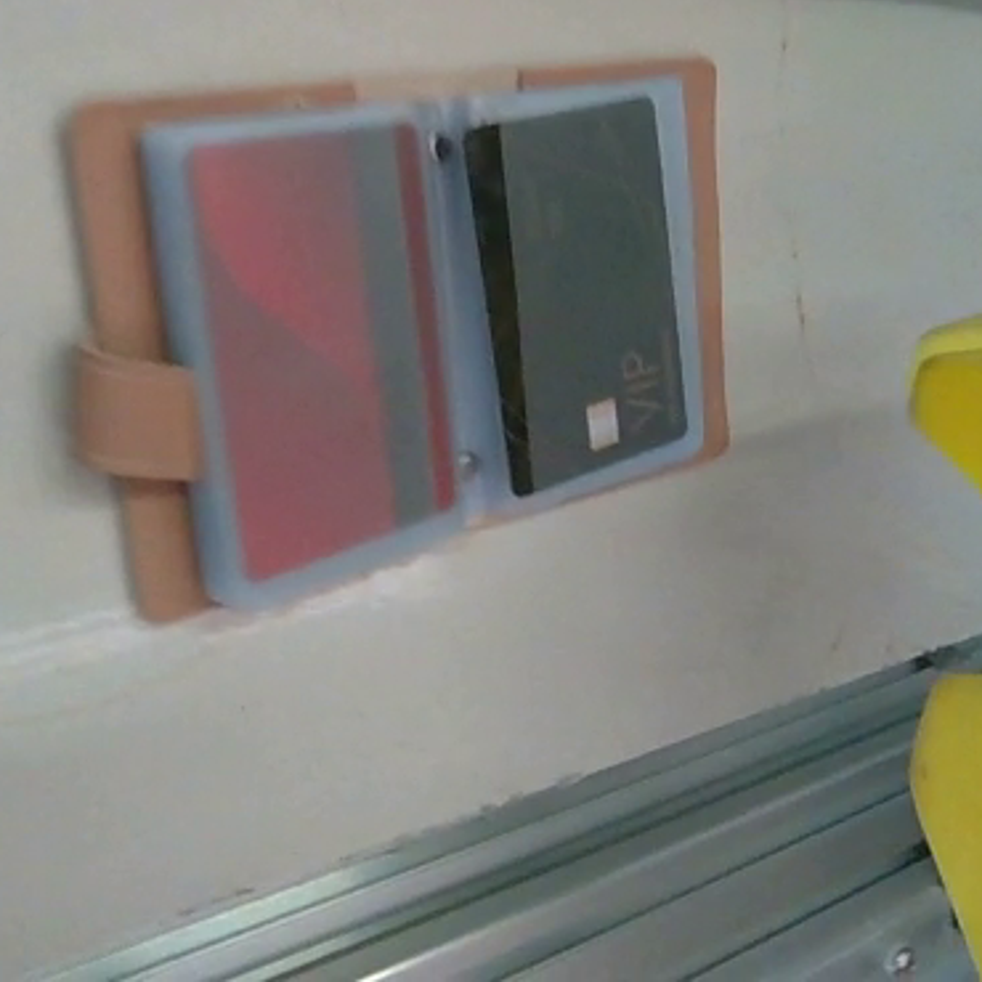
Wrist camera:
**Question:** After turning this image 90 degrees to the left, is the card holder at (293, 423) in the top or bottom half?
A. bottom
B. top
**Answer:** A

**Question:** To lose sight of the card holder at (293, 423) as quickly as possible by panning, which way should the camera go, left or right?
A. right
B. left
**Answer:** A

